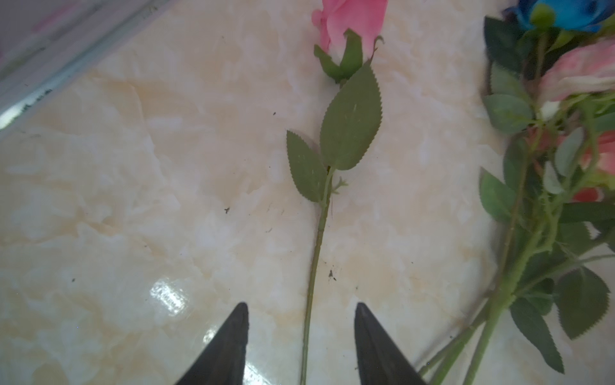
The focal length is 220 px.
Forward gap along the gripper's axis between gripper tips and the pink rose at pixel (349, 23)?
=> ~120mm.
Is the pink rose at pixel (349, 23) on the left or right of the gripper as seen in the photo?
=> Right.
